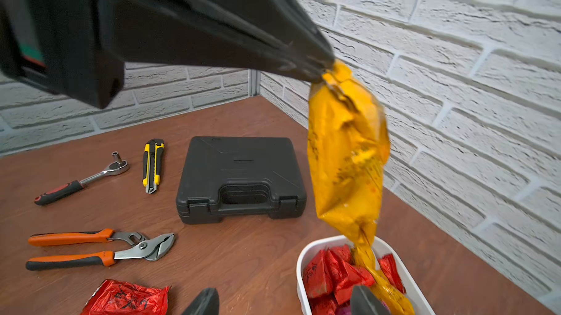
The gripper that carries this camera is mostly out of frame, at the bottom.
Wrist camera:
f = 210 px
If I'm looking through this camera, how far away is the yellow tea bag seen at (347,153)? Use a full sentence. The distance from the camera to the yellow tea bag is 9.8 centimetres.
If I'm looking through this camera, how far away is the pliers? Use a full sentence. The distance from the camera to the pliers is 31.1 centimetres.
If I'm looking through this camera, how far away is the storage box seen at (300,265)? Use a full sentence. The distance from the camera to the storage box is 29.6 centimetres.
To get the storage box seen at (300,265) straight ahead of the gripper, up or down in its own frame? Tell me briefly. It's down.
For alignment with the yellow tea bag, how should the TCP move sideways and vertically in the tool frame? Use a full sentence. For a straight-on approach to the yellow tea bag, shift the end effector 2.8 centimetres to the right and 5.5 centimetres up.
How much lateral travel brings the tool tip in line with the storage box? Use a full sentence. The horizontal offset in the image from the tool tip to the storage box is 1.9 centimetres to the right.
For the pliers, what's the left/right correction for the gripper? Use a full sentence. The side offset from the fingertips to the pliers works out to 27.0 centimetres to the left.
